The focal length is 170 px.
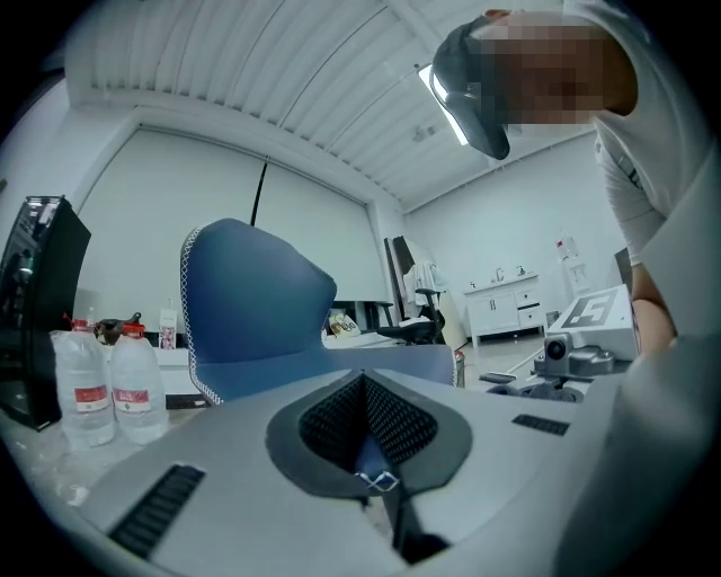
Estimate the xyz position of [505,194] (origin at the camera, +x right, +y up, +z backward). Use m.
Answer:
(2.462, 1.637, -2.203)

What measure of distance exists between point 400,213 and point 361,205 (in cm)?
104.8

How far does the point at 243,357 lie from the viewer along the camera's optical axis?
35.8 cm

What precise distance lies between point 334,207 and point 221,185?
1502 millimetres

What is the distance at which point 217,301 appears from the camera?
335 mm

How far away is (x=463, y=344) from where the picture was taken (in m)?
2.484

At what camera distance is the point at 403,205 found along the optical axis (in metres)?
3.471

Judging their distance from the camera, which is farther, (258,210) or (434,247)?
(434,247)

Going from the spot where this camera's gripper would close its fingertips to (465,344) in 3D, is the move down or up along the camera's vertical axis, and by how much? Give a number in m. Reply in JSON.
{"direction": "down", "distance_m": 0.866}

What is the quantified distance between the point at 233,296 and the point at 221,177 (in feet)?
6.425

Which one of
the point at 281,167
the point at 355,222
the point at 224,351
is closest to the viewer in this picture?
the point at 224,351

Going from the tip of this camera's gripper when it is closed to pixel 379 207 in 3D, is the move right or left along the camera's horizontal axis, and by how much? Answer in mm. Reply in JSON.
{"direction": "right", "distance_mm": 286}

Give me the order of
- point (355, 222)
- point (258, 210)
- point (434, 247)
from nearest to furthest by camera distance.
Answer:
point (258, 210) < point (355, 222) < point (434, 247)

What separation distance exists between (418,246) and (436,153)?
1623mm

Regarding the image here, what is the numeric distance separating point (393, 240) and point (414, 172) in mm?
1370

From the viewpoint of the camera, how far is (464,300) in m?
2.724

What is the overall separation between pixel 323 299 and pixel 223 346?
343 mm

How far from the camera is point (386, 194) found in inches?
123.11

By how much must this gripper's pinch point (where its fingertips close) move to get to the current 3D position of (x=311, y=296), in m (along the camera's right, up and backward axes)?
(-0.180, 0.026, -0.445)

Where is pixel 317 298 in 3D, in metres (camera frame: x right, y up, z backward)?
(-0.157, -0.032, -0.570)

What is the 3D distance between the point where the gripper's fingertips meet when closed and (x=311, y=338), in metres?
0.471

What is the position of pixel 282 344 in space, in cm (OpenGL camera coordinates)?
(-23.0, -15.8, -44.5)

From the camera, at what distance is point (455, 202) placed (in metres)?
2.840

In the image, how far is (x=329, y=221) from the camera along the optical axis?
223.1 cm

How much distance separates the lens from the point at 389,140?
2.010 m

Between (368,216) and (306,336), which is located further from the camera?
(368,216)
